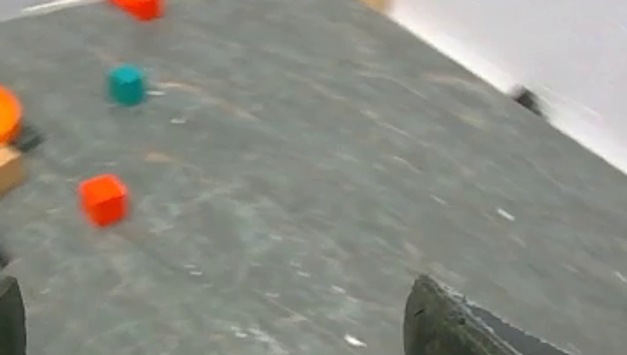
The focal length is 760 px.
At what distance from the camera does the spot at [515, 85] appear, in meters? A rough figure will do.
0.82 m
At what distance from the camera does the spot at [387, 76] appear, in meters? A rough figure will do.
0.78 m
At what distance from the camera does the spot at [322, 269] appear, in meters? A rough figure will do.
0.55 m
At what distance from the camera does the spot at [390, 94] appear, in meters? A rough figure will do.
0.76 m
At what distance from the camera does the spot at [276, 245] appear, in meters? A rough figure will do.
0.56 m
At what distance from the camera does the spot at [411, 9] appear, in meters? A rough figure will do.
0.91 m
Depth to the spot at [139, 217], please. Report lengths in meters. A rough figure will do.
0.56 m
